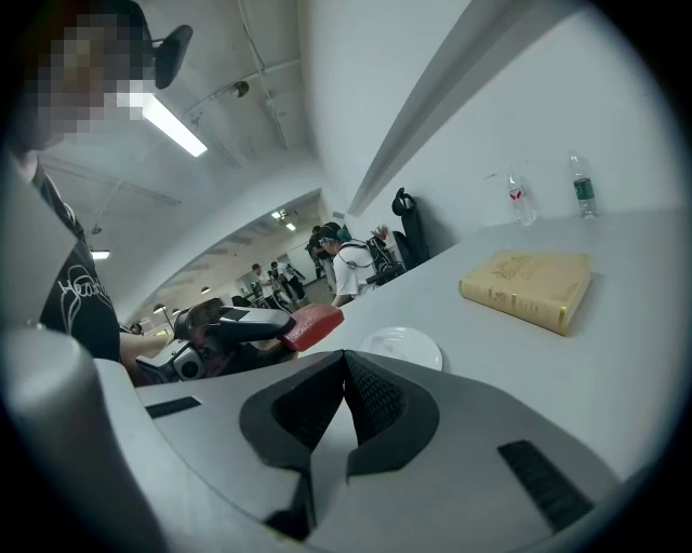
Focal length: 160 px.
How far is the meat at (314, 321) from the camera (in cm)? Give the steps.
Physical span: about 6.2 cm
Endpoints: (282, 343), (335, 308)
Span in the image = sqrt((335 - 282)^2 + (343 - 308)^2) = 64 px
Distance from the camera = focal length * physical span / span in the image = 160 * 6.2 / 64 = 15.5 cm
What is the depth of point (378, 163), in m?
1.211
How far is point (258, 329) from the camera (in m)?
0.137
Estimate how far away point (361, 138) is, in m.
1.076
